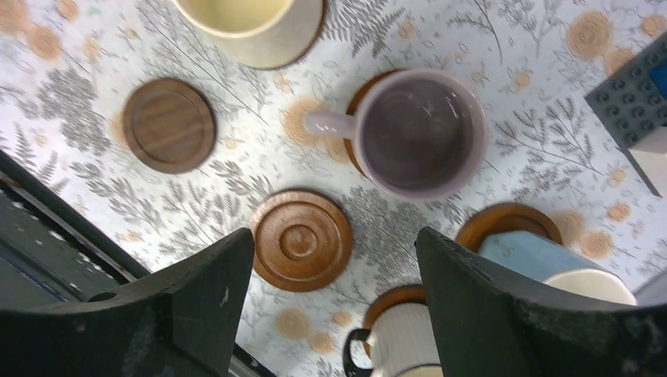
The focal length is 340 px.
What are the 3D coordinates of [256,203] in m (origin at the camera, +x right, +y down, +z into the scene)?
(-0.082, 0.011, 0.345)

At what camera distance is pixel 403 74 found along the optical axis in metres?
0.224

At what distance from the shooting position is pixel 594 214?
34.1 centimetres

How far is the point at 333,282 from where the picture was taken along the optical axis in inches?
14.35

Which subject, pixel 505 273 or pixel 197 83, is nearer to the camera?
pixel 505 273

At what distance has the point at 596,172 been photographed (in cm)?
33.1

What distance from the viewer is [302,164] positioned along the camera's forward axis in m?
0.335

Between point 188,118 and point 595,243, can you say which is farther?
point 595,243

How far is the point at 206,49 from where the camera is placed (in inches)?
12.23

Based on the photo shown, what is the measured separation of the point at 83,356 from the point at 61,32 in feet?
1.230

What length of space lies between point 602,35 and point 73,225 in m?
0.550

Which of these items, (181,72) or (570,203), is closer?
(181,72)

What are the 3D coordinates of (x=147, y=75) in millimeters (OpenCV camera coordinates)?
(-178, -110, 317)

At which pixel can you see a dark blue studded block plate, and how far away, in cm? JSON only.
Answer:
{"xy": [633, 102], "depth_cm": 30.2}

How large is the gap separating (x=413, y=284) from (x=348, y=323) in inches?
3.32

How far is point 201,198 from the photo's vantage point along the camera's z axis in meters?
0.345

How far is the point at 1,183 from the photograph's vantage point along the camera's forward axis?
1.136 ft

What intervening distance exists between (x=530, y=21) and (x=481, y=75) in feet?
0.199
